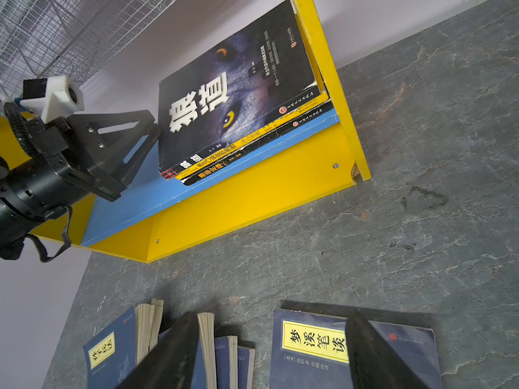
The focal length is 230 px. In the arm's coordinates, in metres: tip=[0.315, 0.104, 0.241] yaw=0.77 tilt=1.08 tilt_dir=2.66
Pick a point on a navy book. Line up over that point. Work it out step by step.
Navy book: pixel (309, 366)
Where the gripper would land: (368, 330)
Error right in the picture ≈ -0.074 m
Error up in the picture ≈ -0.034 m
Picture right, in the arm's axes = (cos(yaw), sin(yaw)) = (cos(0.77), sin(0.77)) = (0.718, 0.696)
Picture up, in the arm's axes = (-sin(yaw), cos(yaw)) = (-0.696, 0.718)
Move = error right × picture right + error up × picture up = -0.074 × (0.718, 0.696) + (-0.034) × (-0.696, 0.718) = (-0.029, -0.076) m
Target = tip + move = (0.315, 0.104) + (-0.029, -0.076) = (0.286, 0.028) m
Distance to move = √((-0.029)² + (-0.076)²) = 0.081 m
Lined up before the move (within 0.02 m)? 0.081 ≥ 0.02, so no
